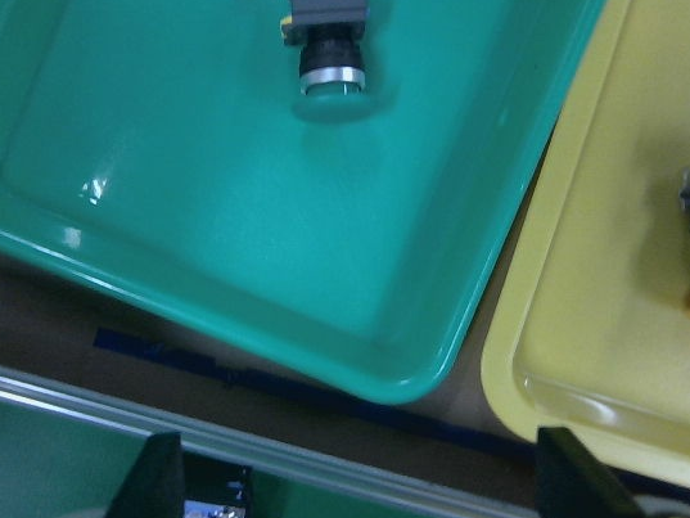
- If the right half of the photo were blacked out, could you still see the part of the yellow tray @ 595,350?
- No.
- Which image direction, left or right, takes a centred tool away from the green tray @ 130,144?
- Right.
